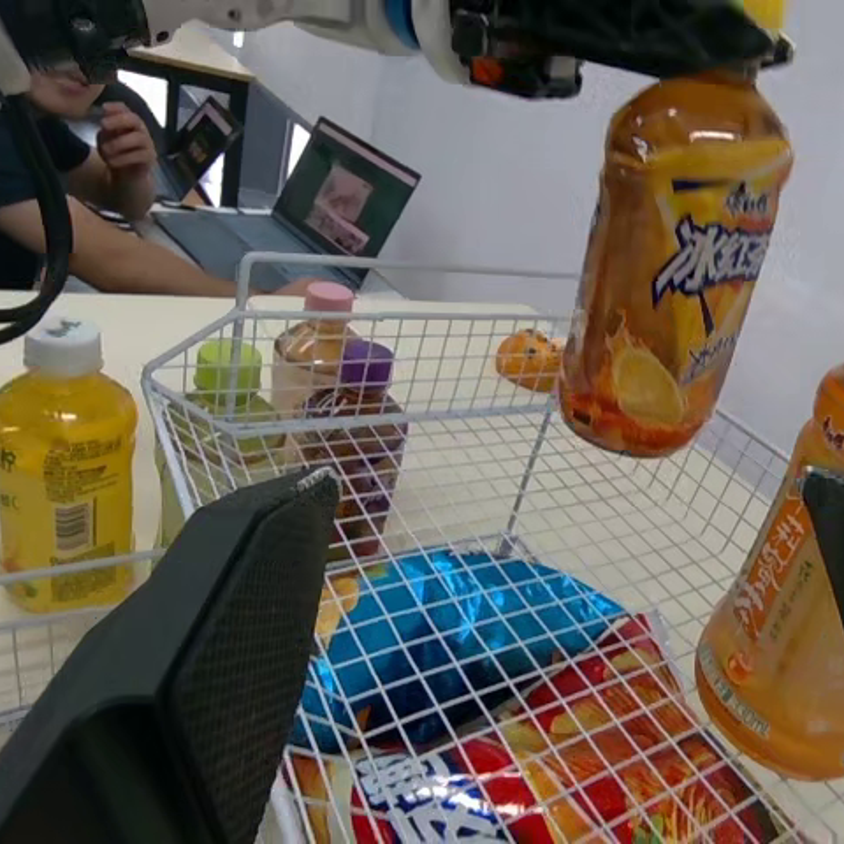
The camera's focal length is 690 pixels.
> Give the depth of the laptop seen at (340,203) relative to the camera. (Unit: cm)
123.1 centimetres
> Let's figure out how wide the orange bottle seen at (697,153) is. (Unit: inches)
2.1 inches
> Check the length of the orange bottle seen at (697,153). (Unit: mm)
123 millimetres
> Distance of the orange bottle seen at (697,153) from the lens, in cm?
19.1 centimetres
